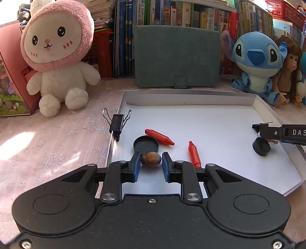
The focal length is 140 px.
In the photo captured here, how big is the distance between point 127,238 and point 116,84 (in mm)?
336

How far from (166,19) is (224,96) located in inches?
10.04

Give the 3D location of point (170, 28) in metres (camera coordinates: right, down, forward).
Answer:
(0.040, -0.208, 0.274)

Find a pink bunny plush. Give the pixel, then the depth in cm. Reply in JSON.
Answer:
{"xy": [57, 57], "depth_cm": 20.1}

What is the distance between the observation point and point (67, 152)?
0.578 ft

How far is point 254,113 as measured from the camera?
0.259 metres

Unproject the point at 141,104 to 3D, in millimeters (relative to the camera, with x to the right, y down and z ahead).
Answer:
(-20, -31, 266)

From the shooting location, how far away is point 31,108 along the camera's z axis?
0.807ft

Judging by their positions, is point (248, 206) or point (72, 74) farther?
point (72, 74)

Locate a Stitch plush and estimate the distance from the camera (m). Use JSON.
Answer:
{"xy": [257, 61], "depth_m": 0.254}

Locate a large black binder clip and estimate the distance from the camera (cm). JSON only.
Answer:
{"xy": [117, 124], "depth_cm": 17.7}

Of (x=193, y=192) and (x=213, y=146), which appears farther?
(x=213, y=146)

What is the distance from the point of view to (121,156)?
6.73 inches

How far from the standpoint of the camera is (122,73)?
1.242 feet

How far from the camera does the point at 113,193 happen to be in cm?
6.2

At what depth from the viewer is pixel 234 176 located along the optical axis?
2.92 inches

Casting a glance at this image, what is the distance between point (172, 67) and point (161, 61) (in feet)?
0.094

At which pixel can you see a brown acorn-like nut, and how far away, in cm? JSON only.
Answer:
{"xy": [150, 159], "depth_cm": 15.8}

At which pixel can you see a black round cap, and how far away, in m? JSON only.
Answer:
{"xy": [146, 144], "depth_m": 0.191}

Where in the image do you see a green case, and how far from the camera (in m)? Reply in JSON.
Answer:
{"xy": [177, 57], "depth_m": 0.304}

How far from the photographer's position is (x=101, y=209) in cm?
5.1

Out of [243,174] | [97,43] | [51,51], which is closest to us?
[243,174]

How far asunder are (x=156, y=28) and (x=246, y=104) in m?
0.272
